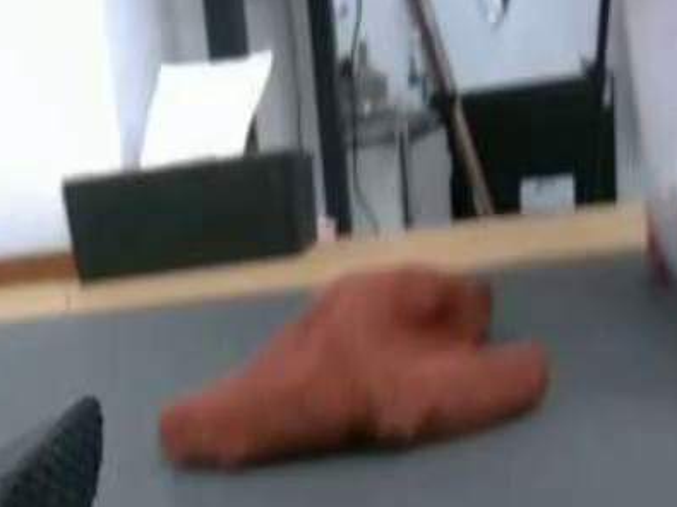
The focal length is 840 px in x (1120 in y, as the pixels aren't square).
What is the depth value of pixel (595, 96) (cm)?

~270.7 cm

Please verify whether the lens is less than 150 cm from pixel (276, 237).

Yes

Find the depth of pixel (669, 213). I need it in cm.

~43.5 cm

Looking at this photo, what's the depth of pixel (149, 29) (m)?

~1.036 m

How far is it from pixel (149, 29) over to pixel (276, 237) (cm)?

~32.1 cm

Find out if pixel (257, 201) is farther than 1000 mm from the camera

No

